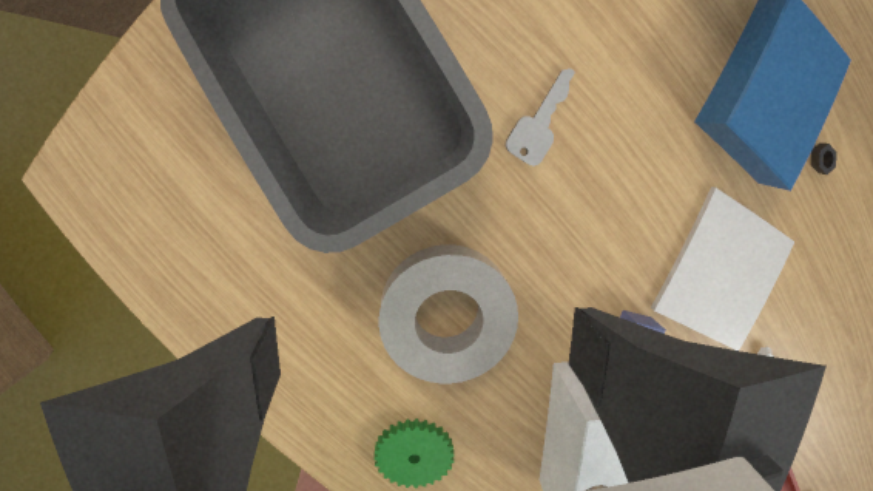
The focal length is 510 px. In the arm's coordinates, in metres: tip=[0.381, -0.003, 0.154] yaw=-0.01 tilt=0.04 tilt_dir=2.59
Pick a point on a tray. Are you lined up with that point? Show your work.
Tray: pixel (324, 67)
Going straight down, the gripper lands at: (418, 244)
Offset right in the image ≈ -0.041 m
Offset up in the image ≈ 0.085 m
Image right, in the arm's axes = (cos(yaw), sin(yaw)) = (cos(-0.01), sin(-0.01)) = (1.000, -0.010)
Image up, in the arm's axes = (-sin(yaw), cos(yaw)) = (0.010, 1.000)
Move = offset right × image right + offset up × image up = -0.041 × (1.000, -0.010) + 0.085 × (0.010, 1.000) = (-0.040, 0.085) m
Goal = tip + move = (0.381, -0.003) + (-0.040, 0.085) = (0.341, 0.082) m
Length of the move = √((-0.040)² + 0.085²) = 0.094 m
Lined up (within 0.02 m)? 0.094 ≥ 0.02, so no
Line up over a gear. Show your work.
Gear: pixel (414, 453)
Going straight down, the gripper lands at: (418, 244)
Offset right in the image ≈ -0.003 m
Offset up in the image ≈ -0.115 m
Image right, in the arm's axes = (cos(yaw), sin(yaw)) = (cos(-0.01), sin(-0.01)) = (1.000, -0.010)
Image up, in the arm's axes = (-sin(yaw), cos(yaw)) = (0.010, 1.000)
Move = offset right × image right + offset up × image up = -0.003 × (1.000, -0.010) + (-0.115) × (0.010, 1.000) = (-0.004, -0.115) m
Goal = tip + move = (0.381, -0.003) + (-0.004, -0.115) = (0.377, -0.118) m
Length of the move = √((-0.004)² + (-0.115)²) = 0.115 m
Lined up to begin with (within 0.02 m)? 0.115 ≥ 0.02, so no
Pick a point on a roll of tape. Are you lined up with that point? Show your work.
Roll of tape: pixel (458, 348)
Going straight down, the gripper lands at: (418, 244)
Offset right in the image ≈ 0.019 m
Offset up in the image ≈ -0.048 m
Image right, in the arm's axes = (cos(yaw), sin(yaw)) = (cos(-0.01), sin(-0.01)) = (1.000, -0.010)
Image up, in the arm's axes = (-sin(yaw), cos(yaw)) = (0.010, 1.000)
Move = offset right × image right + offset up × image up = 0.019 × (1.000, -0.010) + (-0.048) × (0.010, 1.000) = (0.019, -0.048) m
Goal = tip + move = (0.381, -0.003) + (0.019, -0.048) = (0.400, -0.051) m
Length of the move = √(0.019² + (-0.048)²) = 0.052 m
Lined up (within 0.02 m)? 0.052 ≥ 0.02, so no
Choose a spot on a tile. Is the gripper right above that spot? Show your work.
Tile: pixel (724, 270)
Going straight down, the gripper lands at: (418, 244)
Offset right in the image ≈ 0.169 m
Offset up in the image ≈ -0.019 m
Image right, in the arm's axes = (cos(yaw), sin(yaw)) = (cos(-0.01), sin(-0.01)) = (1.000, -0.010)
Image up, in the arm's axes = (-sin(yaw), cos(yaw)) = (0.010, 1.000)
Move = offset right × image right + offset up × image up = 0.169 × (1.000, -0.010) + (-0.019) × (0.010, 1.000) = (0.169, -0.021) m
Goal = tip + move = (0.381, -0.003) + (0.169, -0.021) = (0.550, -0.024) m
Length of the move = √(0.169² + (-0.021)²) = 0.170 m
Lined up (within 0.02 m)? 0.170 ≥ 0.02, so no
